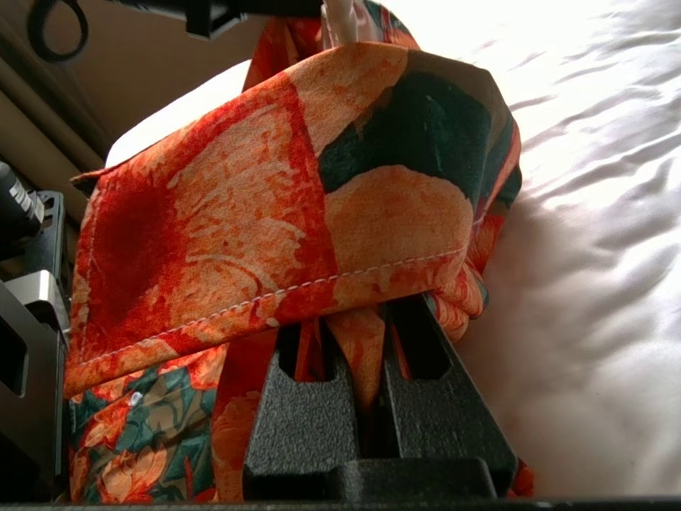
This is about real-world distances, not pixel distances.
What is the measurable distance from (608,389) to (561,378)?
0.03m

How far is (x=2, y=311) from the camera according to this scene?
413mm

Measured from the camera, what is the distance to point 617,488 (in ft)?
0.79

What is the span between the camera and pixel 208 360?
372mm

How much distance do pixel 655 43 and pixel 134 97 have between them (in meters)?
1.52

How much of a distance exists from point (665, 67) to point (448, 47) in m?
0.22

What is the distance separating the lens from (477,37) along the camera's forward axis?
55.4 centimetres

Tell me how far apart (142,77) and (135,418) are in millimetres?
1450

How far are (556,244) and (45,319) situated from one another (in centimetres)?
55.5

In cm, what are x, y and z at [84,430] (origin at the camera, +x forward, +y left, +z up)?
(39.9, 23.4, -15.9)

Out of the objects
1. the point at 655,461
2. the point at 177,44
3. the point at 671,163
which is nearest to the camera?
the point at 655,461

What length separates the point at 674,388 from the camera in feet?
0.87

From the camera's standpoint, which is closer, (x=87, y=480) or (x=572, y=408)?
(x=572, y=408)

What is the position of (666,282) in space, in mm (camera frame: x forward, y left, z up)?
(304, -208, -17)

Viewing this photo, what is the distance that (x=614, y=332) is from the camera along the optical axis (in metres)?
0.29

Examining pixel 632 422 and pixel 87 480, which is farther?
pixel 87 480

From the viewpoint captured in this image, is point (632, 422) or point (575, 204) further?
point (575, 204)

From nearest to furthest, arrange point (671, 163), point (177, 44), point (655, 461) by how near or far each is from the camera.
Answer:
1. point (655, 461)
2. point (671, 163)
3. point (177, 44)

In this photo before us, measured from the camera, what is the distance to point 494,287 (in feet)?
1.11

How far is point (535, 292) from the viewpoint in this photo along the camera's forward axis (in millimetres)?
329

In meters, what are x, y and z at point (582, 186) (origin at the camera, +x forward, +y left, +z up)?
(0.374, -0.191, 0.055)

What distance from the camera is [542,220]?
0.36 meters

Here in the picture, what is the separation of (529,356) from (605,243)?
10.4 cm
